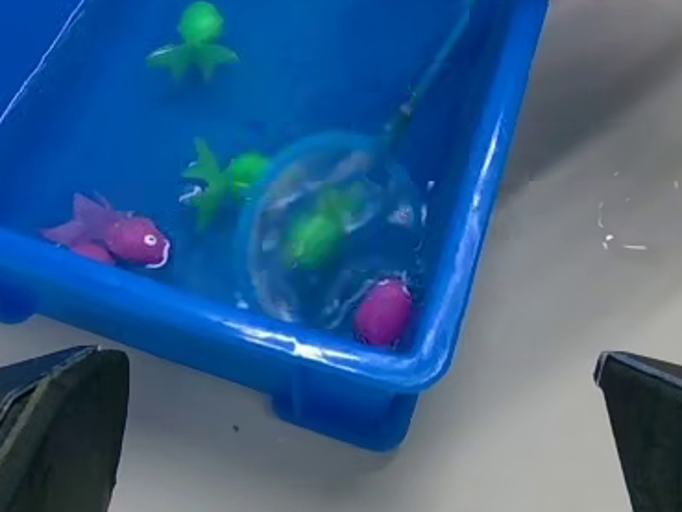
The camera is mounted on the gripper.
Operator: What is the true 3D distance from the pink fish at pixel (113, 230) to the green fish at pixel (198, 41)?
Robot: 8.7 cm.
Operator: What is the true 3D distance from the point at (60, 132) to the point at (645, 505)?
Robot: 25.0 cm.
Operator: What is the true 3D distance from the point at (679, 71) to the point at (592, 220)?
Robot: 10.0 cm.
Operator: What is the true 3D distance from the point at (324, 183) to the point at (80, 274)?
Robot: 9.8 cm.
Operator: what is distance of the pink fish at pixel (113, 230) to the camera
Robot: 24.7 cm.
Operator: Check if the green fish at pixel (198, 41) is closer to camera than the point at (679, 71).
Robot: Yes.
Operator: Depth reading at the point at (324, 183)?
Robot: 25.7 cm.
